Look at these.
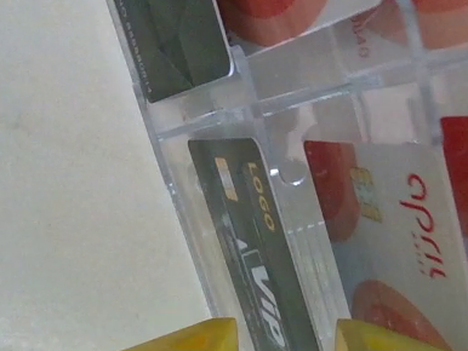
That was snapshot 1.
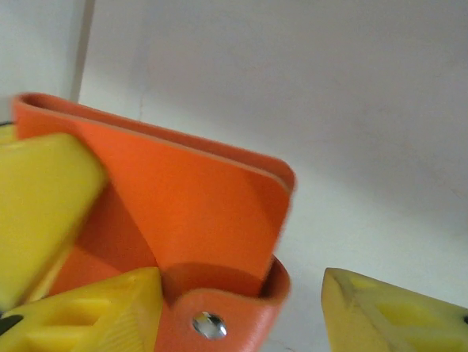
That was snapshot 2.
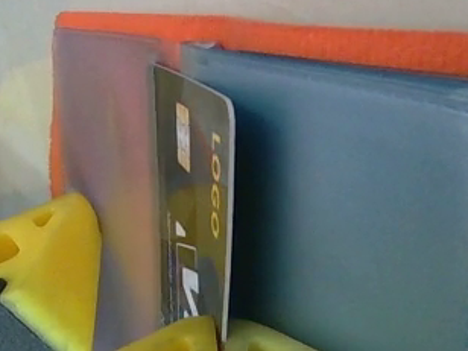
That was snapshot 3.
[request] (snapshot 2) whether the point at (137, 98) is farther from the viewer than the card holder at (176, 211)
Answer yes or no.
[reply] Yes
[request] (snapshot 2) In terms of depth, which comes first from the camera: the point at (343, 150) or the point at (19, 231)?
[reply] The point at (19, 231)
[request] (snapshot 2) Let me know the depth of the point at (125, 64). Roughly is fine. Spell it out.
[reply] Four hundred sixty millimetres
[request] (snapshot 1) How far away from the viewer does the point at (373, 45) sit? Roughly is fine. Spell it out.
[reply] Eighty-six millimetres
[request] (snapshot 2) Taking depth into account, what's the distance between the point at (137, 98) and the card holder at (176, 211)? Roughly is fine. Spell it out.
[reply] Three hundred ninety-nine millimetres
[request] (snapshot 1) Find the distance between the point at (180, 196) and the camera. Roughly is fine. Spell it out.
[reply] One hundred forty-seven millimetres
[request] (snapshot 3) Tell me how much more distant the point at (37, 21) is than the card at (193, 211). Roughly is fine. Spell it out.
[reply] Sixty-seven millimetres
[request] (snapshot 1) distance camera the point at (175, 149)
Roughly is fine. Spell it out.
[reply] One hundred forty-four millimetres
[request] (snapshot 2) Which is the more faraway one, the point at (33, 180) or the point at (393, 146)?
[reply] The point at (393, 146)
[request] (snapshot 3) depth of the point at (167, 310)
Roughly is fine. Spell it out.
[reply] One hundred twenty-eight millimetres
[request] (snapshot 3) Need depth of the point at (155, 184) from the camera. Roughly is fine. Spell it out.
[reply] One hundred twenty-five millimetres
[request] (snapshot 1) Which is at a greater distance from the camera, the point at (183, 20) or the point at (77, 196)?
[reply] The point at (77, 196)
